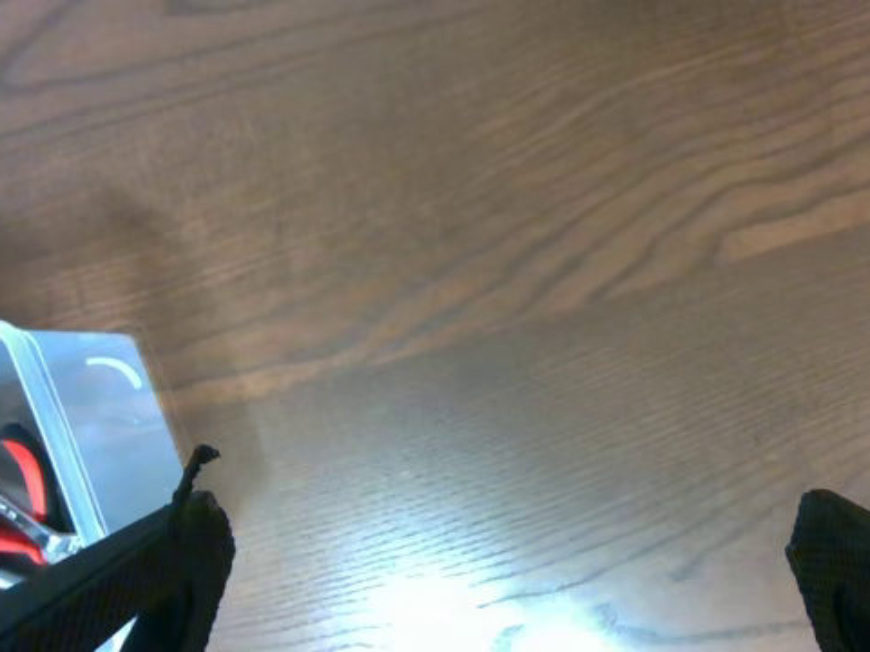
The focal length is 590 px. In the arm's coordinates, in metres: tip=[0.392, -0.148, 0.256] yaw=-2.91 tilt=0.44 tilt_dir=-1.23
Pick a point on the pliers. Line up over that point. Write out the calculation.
Pliers: pixel (33, 540)
Spot straight below the gripper: (530, 386)
Offset right in the picture ≈ -0.312 m
Offset up in the picture ≈ -0.100 m
Picture right, in the arm's axes = (cos(yaw), sin(yaw)) = (cos(-2.91), sin(-2.91)) = (-0.973, -0.230)
Picture up, in the arm's axes = (-sin(yaw), cos(yaw)) = (0.230, -0.973)
Move = offset right · picture right + offset up · picture up = -0.312 · (-0.973, -0.230) + (-0.100) · (0.230, -0.973) = (0.281, 0.169) m
Goal = tip + move = (0.392, -0.148) + (0.281, 0.169) = (0.673, 0.021) m
Distance to move = √(0.281² + 0.169²) = 0.328 m
Lined up before moving (within 0.02 m)? 0.328 ≥ 0.02, so no
